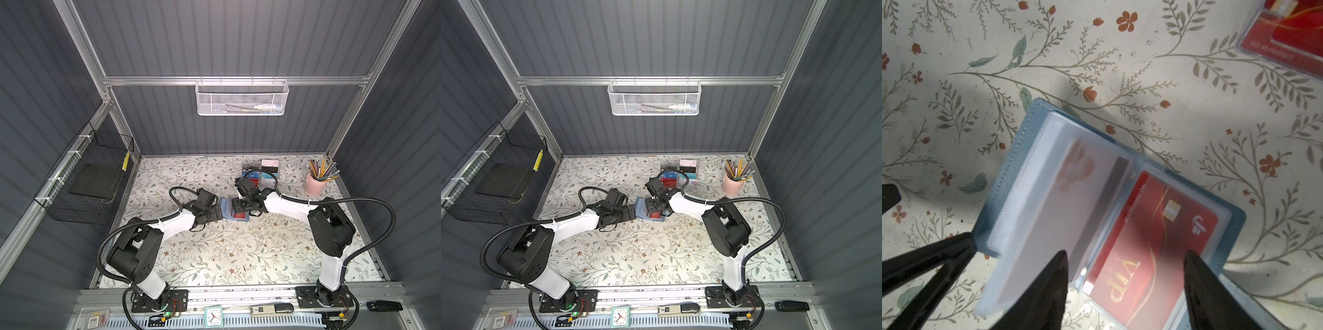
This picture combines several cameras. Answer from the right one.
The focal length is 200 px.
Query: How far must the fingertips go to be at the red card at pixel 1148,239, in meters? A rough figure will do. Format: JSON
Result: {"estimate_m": 0.04}
